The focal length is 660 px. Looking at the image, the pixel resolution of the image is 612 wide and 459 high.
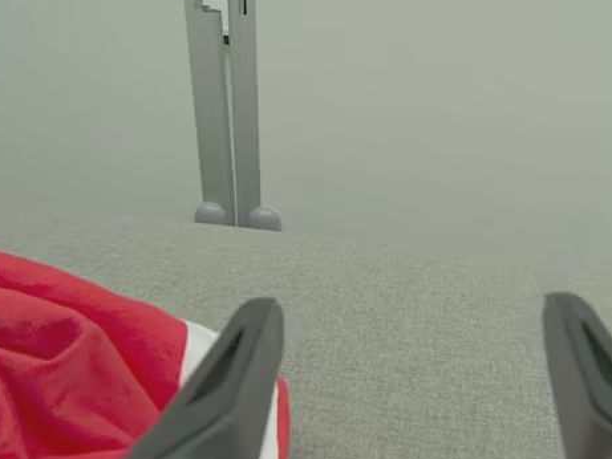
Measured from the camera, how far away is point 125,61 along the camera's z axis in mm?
795

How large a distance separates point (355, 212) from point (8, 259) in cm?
61.2

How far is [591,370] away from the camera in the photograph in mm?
83

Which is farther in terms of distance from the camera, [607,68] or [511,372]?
[607,68]

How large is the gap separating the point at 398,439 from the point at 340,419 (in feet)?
0.09

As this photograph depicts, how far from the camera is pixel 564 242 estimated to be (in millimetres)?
779

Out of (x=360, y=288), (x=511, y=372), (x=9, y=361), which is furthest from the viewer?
(x=360, y=288)

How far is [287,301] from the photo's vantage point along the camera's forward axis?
378 millimetres

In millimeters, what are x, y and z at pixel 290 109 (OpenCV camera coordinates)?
(-16, -138, 778)

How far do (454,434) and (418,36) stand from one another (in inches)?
20.85

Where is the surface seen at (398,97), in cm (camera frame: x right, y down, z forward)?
(10.7, -14.9, 74.6)

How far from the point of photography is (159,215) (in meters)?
0.87

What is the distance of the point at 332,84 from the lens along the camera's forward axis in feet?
2.48

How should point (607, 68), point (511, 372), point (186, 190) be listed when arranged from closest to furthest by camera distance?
point (511, 372)
point (607, 68)
point (186, 190)

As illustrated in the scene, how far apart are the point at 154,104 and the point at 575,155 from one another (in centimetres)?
49.6

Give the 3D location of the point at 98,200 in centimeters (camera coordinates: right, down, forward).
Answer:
(-25.9, -3.4, 87.3)

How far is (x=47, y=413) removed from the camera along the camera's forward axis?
0.18 m

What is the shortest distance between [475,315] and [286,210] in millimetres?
486

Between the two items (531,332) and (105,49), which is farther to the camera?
(105,49)

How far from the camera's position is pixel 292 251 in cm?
44.5

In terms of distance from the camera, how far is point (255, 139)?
2.638 feet

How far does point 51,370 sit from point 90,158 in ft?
2.33

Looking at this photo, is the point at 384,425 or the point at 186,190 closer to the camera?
the point at 384,425
